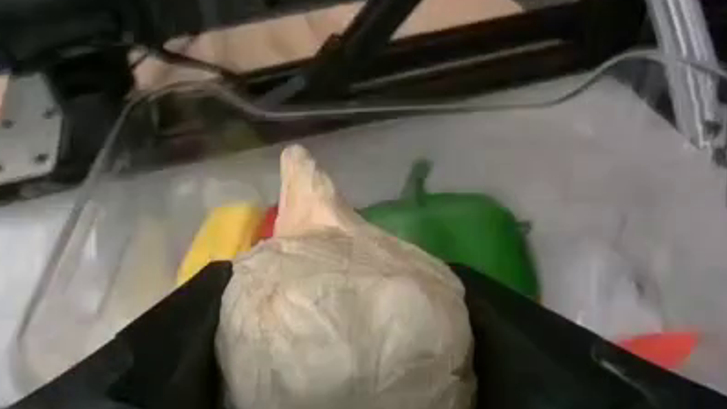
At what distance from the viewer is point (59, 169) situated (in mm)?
343

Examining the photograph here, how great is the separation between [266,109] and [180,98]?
5.9 cm

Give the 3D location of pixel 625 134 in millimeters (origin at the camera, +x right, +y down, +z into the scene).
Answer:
(157, -43, 382)

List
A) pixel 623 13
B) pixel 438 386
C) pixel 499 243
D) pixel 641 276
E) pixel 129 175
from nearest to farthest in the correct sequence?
pixel 438 386 → pixel 499 243 → pixel 641 276 → pixel 129 175 → pixel 623 13

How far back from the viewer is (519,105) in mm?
407

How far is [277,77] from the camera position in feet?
1.319

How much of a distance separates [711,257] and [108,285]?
30.7 centimetres

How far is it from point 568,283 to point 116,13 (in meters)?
0.273

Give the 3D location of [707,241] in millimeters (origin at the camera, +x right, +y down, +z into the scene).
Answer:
(172, 18, 323)

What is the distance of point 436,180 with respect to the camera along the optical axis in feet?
1.177

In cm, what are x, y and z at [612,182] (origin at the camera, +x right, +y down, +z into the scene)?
(13.9, -1.3, 35.4)

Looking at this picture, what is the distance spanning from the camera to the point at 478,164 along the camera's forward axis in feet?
1.210

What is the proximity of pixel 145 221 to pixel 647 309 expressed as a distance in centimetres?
26.5

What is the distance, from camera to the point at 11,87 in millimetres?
403

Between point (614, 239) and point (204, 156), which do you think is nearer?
point (614, 239)

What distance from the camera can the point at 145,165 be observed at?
14.64 inches

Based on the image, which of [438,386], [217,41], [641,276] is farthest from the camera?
[217,41]

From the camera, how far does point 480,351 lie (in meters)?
0.091

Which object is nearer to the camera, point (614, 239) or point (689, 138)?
point (614, 239)

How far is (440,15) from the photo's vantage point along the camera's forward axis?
1.571ft

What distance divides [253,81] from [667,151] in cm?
26.1

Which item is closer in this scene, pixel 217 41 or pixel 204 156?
pixel 204 156

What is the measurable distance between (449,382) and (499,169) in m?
0.292
